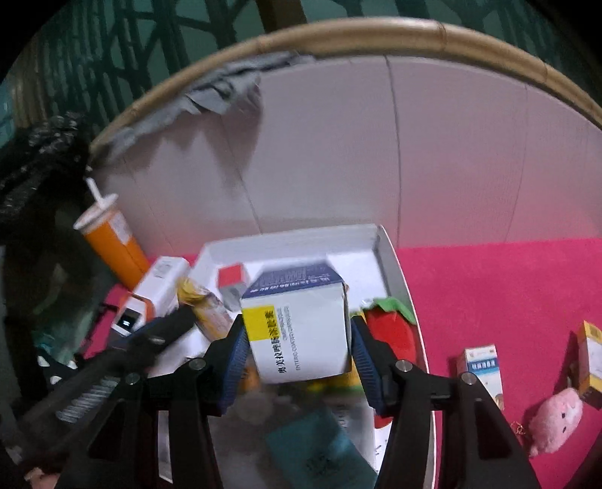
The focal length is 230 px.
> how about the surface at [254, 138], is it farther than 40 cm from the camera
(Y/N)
N
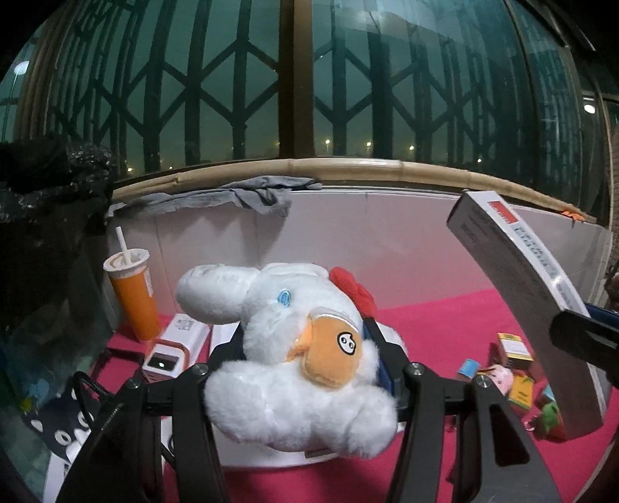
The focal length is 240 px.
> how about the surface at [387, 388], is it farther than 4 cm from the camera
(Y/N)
Y
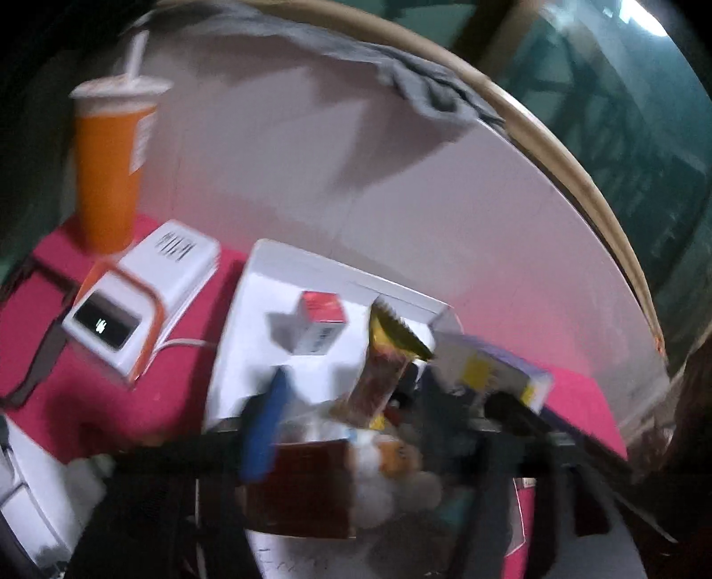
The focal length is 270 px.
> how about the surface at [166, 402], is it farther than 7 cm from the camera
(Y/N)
Y
